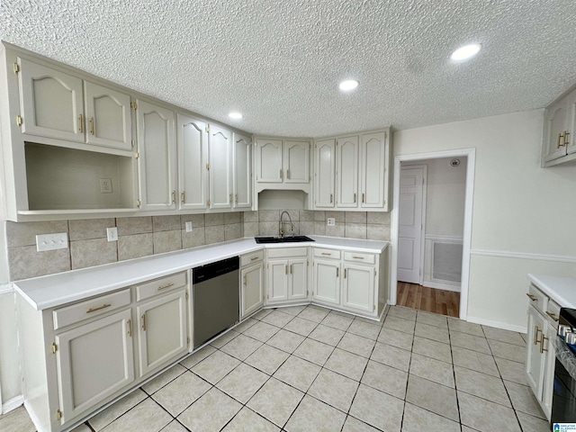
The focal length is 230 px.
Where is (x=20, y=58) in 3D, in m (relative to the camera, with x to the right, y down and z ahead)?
(-1.60, -0.94, 1.38)

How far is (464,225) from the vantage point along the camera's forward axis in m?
2.77

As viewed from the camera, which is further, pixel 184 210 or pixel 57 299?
pixel 184 210

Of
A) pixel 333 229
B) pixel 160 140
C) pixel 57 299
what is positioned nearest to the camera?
pixel 57 299

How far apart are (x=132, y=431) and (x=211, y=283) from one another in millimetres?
1084

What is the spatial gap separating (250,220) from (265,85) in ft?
6.66

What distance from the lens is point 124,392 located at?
1688 mm

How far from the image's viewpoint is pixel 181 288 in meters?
2.01

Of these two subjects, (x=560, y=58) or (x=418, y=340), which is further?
(x=418, y=340)

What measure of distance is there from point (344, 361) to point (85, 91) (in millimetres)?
2967

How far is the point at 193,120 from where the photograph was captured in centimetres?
240

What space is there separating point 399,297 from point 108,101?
4.11 m

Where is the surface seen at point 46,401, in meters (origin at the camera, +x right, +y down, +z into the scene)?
(-1.41, 1.08, 1.35)

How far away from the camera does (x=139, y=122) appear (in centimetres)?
198

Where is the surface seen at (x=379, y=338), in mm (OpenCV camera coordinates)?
(954, 1284, 2424)

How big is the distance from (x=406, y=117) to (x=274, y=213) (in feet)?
6.98

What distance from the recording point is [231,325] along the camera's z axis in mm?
2570

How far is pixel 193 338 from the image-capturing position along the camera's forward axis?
214cm

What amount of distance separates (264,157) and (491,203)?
2780 mm

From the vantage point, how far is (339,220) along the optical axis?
354 cm

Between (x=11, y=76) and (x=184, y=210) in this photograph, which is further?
(x=184, y=210)

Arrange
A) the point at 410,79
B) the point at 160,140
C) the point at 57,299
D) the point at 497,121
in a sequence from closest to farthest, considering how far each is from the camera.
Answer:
the point at 57,299
the point at 410,79
the point at 160,140
the point at 497,121

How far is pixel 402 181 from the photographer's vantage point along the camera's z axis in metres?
4.04
